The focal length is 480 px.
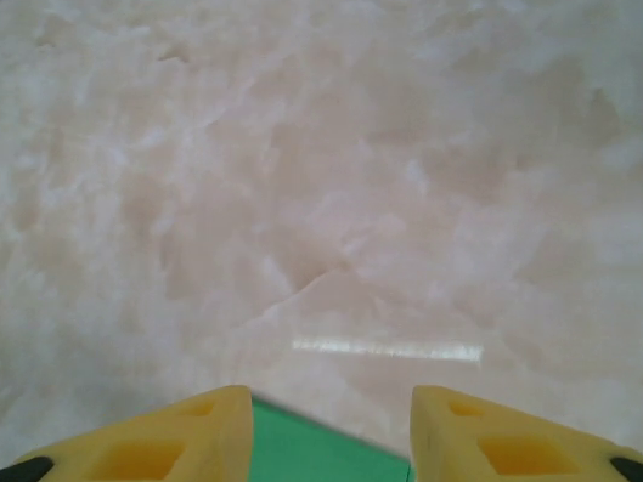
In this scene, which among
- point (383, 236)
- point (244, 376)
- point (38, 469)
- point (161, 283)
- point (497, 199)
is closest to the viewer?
point (38, 469)

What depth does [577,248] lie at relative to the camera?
0.577ft

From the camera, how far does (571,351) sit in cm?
17.4

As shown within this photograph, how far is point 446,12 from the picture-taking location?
210mm

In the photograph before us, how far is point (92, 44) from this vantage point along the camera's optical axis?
0.341 meters

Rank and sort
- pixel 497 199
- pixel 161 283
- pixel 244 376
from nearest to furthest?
pixel 497 199 < pixel 244 376 < pixel 161 283

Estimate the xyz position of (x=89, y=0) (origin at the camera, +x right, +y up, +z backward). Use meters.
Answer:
(-0.173, 0.179, -0.350)

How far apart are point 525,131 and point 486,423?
14.7 centimetres

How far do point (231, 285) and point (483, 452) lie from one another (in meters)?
0.198

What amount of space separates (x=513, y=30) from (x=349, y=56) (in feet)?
0.252

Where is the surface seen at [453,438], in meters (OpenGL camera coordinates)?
(0.019, -0.029, -0.069)

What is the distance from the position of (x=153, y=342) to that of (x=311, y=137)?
0.149 metres

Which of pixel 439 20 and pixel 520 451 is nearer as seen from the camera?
pixel 520 451

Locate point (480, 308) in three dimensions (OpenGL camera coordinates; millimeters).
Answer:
(64, -27, -191)

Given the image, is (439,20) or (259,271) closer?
(439,20)

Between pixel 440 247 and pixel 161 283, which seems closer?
pixel 440 247

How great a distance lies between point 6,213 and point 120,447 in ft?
1.235

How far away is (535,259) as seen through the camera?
7.21 inches

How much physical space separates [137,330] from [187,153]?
109 mm

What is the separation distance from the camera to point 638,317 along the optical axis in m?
0.165

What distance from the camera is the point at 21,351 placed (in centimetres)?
34.5

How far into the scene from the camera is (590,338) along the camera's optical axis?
0.172 m

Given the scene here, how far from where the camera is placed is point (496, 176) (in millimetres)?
193
